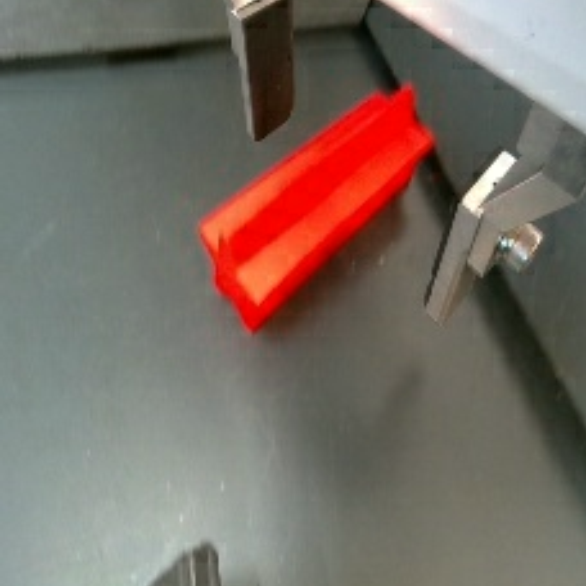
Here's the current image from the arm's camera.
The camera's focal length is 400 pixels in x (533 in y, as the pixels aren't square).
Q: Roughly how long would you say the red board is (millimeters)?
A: 103 mm
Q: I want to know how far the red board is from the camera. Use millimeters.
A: 144 mm
